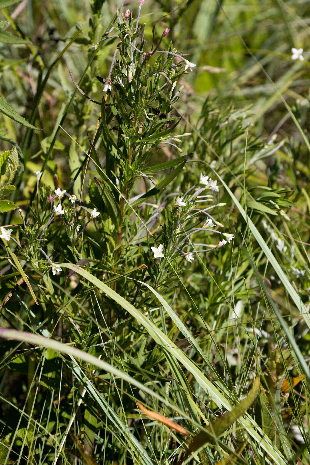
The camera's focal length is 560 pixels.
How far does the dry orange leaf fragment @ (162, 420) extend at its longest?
1.7 inches

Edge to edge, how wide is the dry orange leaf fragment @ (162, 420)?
0.2 inches

